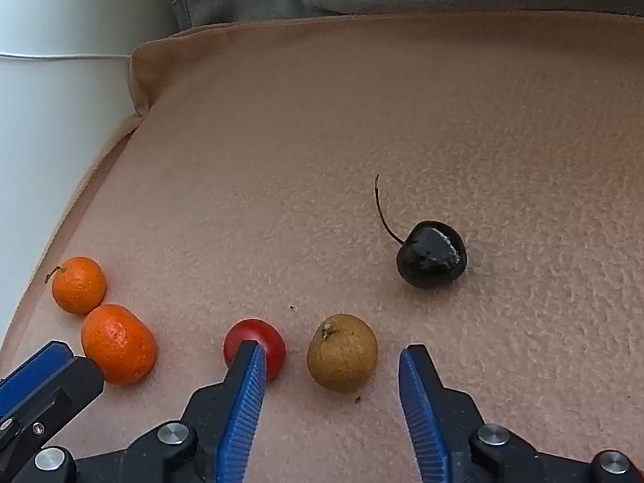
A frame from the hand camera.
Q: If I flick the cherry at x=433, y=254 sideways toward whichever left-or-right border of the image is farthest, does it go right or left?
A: left
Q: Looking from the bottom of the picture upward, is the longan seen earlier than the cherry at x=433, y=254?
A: yes
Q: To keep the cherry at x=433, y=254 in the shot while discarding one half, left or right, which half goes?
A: left
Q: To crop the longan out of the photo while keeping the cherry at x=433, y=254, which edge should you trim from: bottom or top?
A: bottom
